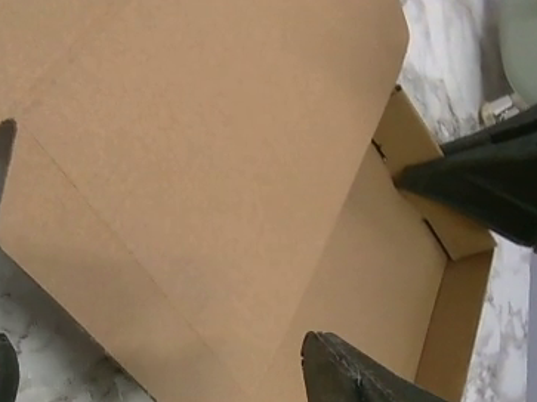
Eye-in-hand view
(1) I want to know the distance between the gripper fingertips and the box at (187, 70). Answer in a sentence.
Solution: The box at (187, 70) is located 8.5 centimeters from the end effector's fingertips.
